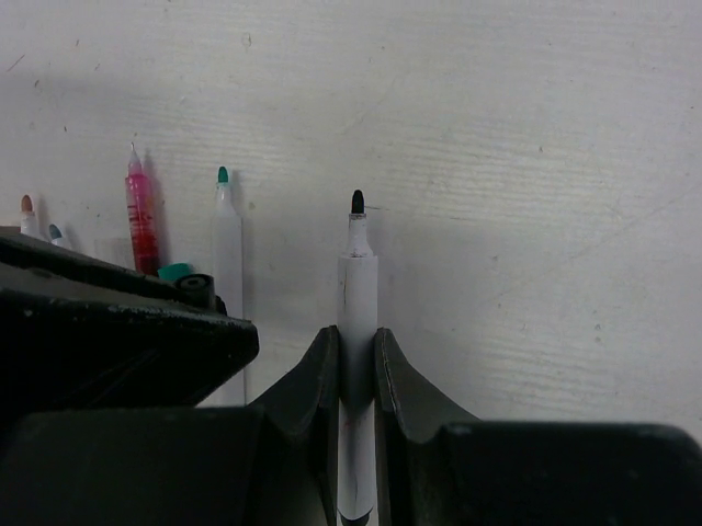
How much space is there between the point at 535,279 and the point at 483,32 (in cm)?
9.3

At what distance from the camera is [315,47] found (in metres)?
0.17

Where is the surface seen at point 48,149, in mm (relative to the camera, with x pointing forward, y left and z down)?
(192, 140, -54)

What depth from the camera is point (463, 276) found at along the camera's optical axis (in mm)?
165

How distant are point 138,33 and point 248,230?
0.313 ft

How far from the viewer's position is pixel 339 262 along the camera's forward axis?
0.14 meters

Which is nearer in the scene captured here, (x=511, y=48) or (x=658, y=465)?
(x=658, y=465)

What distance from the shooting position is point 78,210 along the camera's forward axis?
192 millimetres

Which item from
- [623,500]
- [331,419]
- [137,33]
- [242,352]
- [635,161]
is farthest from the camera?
[137,33]

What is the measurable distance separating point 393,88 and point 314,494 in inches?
5.62

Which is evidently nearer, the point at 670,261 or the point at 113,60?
the point at 670,261

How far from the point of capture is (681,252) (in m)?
0.15

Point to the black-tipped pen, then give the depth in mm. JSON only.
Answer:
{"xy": [357, 274], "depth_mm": 138}

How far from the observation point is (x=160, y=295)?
4.73 inches

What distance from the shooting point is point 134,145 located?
0.603ft

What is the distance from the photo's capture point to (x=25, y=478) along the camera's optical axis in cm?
3.1

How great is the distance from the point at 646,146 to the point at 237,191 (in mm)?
154

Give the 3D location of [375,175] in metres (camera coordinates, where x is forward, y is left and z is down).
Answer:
(0.167, -0.006, -0.036)
